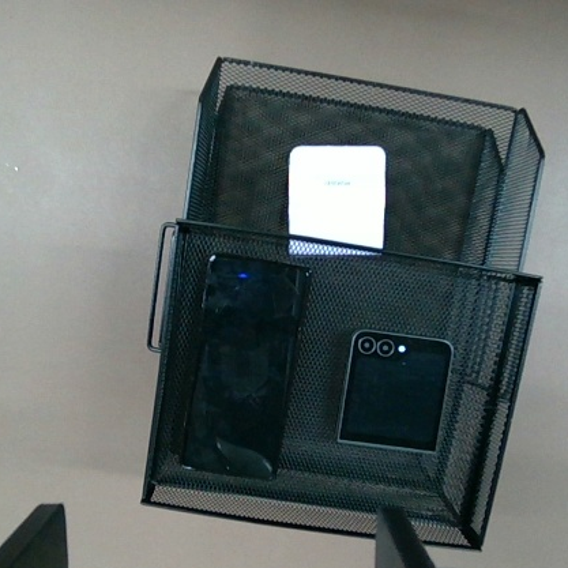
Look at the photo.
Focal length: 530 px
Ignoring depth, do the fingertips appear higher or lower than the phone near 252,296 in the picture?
lower
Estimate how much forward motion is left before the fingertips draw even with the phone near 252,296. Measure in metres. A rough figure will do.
about 0.22m
